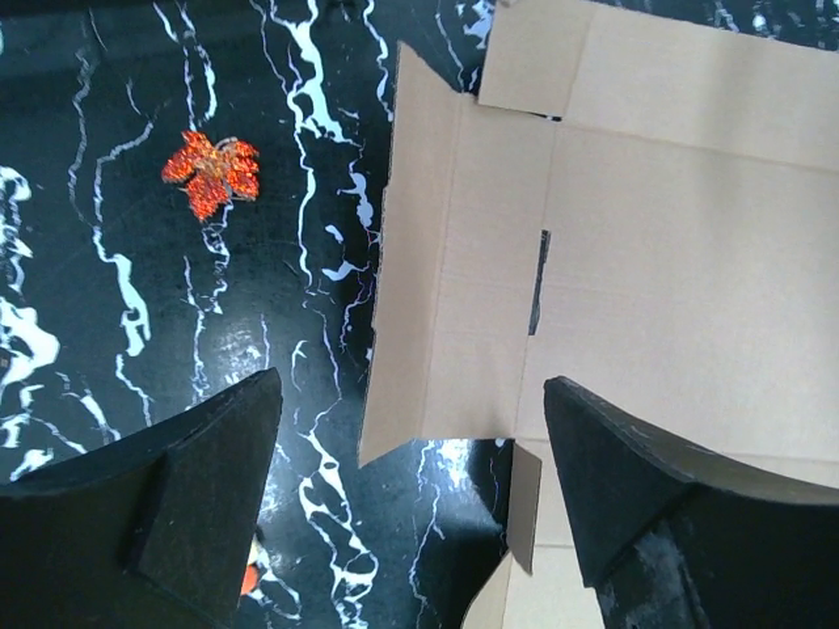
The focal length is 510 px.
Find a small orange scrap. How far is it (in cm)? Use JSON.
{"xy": [226, 169], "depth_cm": 25.7}
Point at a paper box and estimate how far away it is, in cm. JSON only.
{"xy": [679, 294], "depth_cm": 30.2}
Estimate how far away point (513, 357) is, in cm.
29.1
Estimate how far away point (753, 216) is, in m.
0.305
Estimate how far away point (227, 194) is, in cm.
26.0
